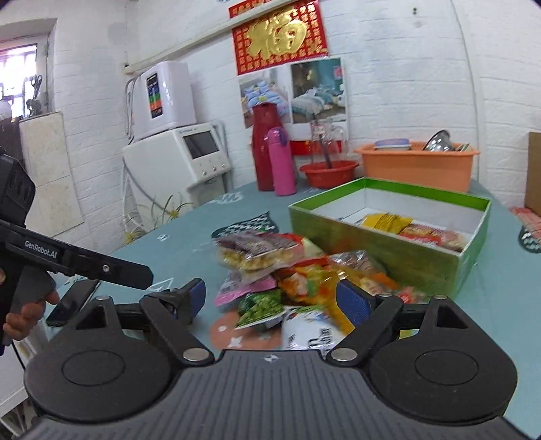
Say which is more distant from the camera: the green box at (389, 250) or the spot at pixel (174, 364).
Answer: green box at (389, 250)
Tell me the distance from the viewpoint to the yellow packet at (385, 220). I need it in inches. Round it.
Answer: 14
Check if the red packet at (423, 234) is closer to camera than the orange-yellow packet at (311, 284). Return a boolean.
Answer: False
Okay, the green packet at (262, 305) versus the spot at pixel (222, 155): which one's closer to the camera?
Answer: green packet at (262, 305)
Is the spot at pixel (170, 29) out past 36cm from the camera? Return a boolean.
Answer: True
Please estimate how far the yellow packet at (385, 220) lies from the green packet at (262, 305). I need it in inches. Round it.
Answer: 9
